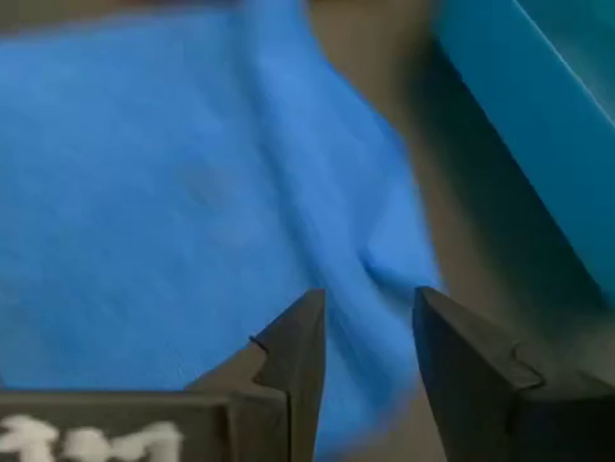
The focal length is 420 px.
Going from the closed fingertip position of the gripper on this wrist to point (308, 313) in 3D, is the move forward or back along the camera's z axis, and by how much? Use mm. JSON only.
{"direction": "back", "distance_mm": 22}

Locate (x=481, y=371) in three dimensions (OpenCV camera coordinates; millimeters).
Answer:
(28, 23, 66)

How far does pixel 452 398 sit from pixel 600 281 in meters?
0.187

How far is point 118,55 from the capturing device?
0.248 metres

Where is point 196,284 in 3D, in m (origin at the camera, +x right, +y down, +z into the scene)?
(-0.051, 0.025, 0.196)

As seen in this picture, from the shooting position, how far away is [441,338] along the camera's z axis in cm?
8.2

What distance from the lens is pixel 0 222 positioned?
7.65 inches

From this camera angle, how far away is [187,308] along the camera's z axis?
19.0 centimetres

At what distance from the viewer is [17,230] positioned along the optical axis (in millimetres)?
194

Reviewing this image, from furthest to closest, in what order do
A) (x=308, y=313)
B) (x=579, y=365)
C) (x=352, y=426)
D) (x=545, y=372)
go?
(x=579, y=365), (x=352, y=426), (x=308, y=313), (x=545, y=372)

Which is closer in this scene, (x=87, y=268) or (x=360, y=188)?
(x=87, y=268)

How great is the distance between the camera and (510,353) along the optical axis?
67mm

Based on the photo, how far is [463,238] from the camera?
231mm

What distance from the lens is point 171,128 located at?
0.231 metres

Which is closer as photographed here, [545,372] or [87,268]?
[545,372]

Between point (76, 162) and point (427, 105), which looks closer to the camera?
point (76, 162)

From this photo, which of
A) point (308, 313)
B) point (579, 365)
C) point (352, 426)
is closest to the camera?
point (308, 313)

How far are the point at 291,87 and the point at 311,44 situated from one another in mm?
42

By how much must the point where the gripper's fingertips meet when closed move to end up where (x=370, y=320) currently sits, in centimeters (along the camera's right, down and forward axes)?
(1.5, 2.4, 9.3)

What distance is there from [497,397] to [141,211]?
0.186 m

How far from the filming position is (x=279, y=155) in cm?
23.5

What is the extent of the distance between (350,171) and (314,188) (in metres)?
0.025

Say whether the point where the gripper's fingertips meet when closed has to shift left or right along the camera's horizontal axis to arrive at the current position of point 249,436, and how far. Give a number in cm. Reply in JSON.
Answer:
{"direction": "left", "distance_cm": 2.2}

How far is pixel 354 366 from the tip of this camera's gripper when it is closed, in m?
0.093

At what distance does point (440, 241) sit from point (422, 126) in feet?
0.267

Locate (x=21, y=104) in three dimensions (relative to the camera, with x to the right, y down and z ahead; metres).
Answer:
(-0.149, -0.066, 0.223)

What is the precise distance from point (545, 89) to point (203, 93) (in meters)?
0.191
